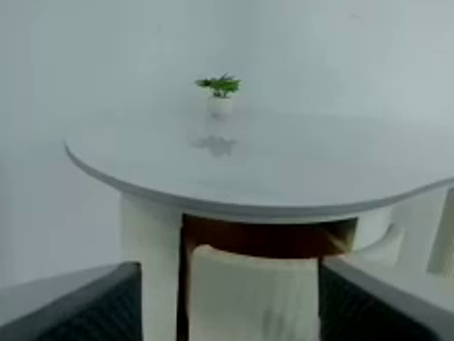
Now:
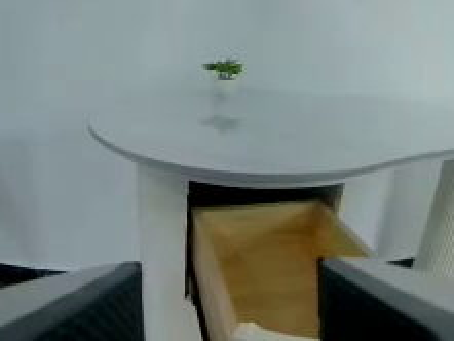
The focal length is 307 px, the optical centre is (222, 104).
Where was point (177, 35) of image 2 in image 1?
[167, 51]
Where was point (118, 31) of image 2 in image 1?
[103, 44]
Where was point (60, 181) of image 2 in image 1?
[36, 205]
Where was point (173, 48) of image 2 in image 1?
[162, 64]
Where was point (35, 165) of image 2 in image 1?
[10, 186]
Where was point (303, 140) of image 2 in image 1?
[312, 165]
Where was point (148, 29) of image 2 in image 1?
[136, 43]
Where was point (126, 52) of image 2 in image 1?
[111, 67]
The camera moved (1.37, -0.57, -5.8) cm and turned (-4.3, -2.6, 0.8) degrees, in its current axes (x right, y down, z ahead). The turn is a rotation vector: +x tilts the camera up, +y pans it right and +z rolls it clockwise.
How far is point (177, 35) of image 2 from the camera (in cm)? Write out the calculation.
Match in image 1: (167, 51)
Lens distortion: small
Corrected for the turn = (167, 51) rotated by (4.3, 2.6, -0.8) degrees = (180, 28)
Shift in y = 28 - 35 = -7 px, too small to triangulate
Depth: about 84.8 cm
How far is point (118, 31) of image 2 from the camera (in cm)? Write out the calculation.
Match in image 1: (103, 44)
Lens distortion: too large to triangulate
Depth: about 82.6 cm
